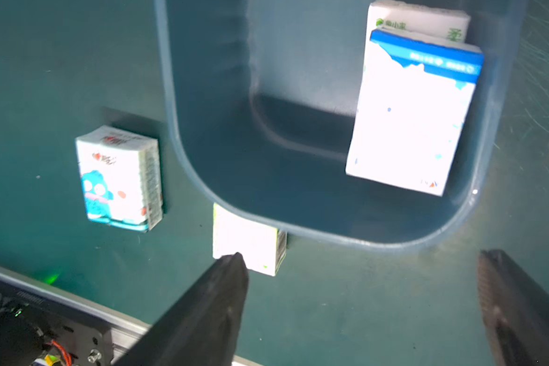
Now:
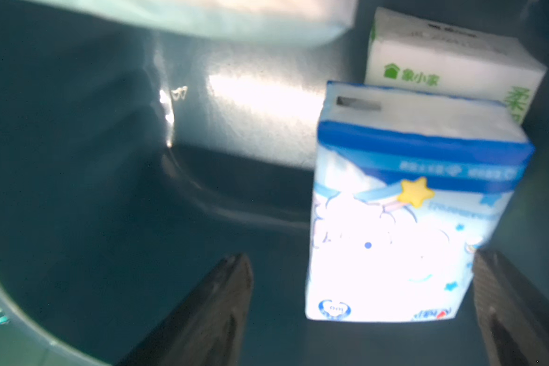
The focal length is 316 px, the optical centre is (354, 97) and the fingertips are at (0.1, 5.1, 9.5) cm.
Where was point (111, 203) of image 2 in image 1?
[226, 111]
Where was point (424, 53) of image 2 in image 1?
[397, 10]
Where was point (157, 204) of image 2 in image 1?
[246, 125]
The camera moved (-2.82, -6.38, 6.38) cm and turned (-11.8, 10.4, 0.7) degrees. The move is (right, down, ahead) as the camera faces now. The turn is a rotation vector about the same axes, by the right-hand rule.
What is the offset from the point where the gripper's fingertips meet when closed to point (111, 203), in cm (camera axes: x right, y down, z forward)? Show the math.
In image 1: (226, 111)
Lens distortion: small
Corrected for the turn = (226, 111) rotated by (11.8, -10.4, -0.7) degrees = (151, 46)
Parallax in y = 46 - 203 = -157 px
Pixels from centre = 46 - 97 = -51 px
Depth = (focal length × move down - pixels from centre × move ahead) / parallax = (316 × (-6.38) - (-51) × 6.38) / (-157) = (-2016.08 - (-325.38)) / (-157) = -1690.7 / (-157) = 10.8 cm
Right of the camera ≈ -8.3 cm
Down from the camera ≈ 3.4 cm
From the fingertips = (right, down, depth) - fingertips = (-8.3, 3.4, 10.8) - (0.1, 5.1, 9.5) = (-8.4, -1.7, 1.3) cm
Would closing now pinch that exact spot? no
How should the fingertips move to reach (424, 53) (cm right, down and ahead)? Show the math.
In image 1: (397, 10)
Lens distortion: small
Corrected for the turn = (397, 10) rotated by (11.8, -10.4, -0.7) degrees = (339, -65)
Parallax in y = -65 - 53 = -118 px
Pixels from centre = -65 - 97 = -162 px
Depth = (focal length × move down - pixels from centre × move ahead) / parallax = (316 × (-6.38) - (-162) × 6.38) / (-118) = (-2016.08 - (-1033.56)) / (-118) = -982.52 / (-118) = 8.3 cm
Right of the camera = (x - centre x) × depth / focal length = (424 - 354) × 8.3 / 316 = 1.8 cm
Down from the camera = (y - centre y) × depth / focal length = (53 - 97) × 8.3 / 316 = -1.2 cm
From the fingertips = (right, down, depth) - fingertips = (1.8, -1.2, 8.3) - (0.1, 5.1, 9.5) = (1.7, -6.3, -1.2) cm
Would closing now pinch that exact spot? no
